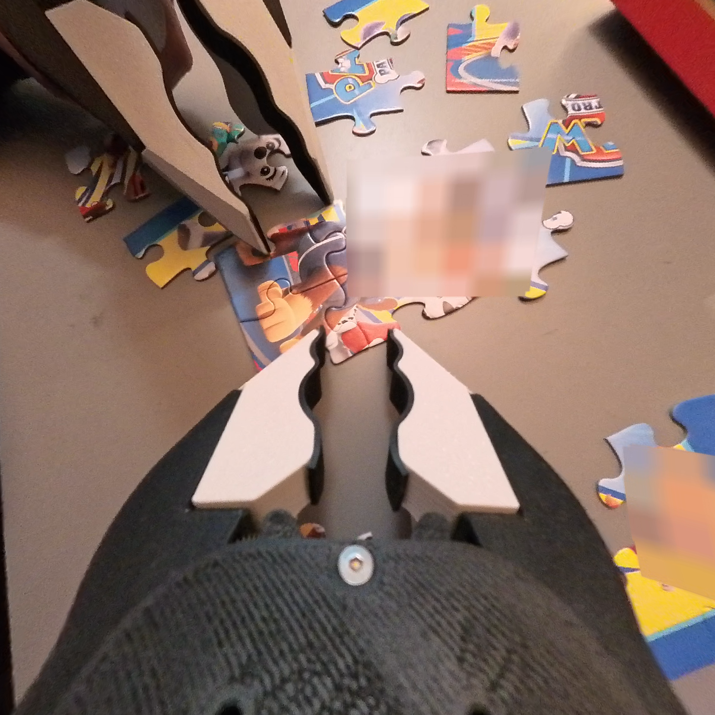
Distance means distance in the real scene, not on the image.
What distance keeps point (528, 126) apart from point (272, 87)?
0.15 m

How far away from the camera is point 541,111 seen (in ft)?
0.59

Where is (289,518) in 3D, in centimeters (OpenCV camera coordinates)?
(-1.3, 3.2, 6.0)

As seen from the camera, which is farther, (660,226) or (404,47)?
(404,47)

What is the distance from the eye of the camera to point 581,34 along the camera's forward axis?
0.19 meters

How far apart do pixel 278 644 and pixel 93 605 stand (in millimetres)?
32

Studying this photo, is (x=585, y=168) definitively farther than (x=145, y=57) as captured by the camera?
Yes

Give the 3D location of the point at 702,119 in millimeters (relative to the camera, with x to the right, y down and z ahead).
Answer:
(198, -137, 172)

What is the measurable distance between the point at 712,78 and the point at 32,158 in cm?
40.3

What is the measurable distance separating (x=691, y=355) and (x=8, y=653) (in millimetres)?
352

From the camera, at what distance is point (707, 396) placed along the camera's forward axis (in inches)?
5.50

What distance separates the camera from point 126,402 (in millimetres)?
159

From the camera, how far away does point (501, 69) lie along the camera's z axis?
189mm

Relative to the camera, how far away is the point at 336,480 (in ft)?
0.47

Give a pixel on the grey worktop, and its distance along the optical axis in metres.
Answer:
(96, 368), 0.165 metres

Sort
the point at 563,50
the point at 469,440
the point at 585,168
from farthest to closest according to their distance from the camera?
the point at 563,50 → the point at 585,168 → the point at 469,440

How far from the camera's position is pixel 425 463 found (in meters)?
0.07

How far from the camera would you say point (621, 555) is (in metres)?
0.13
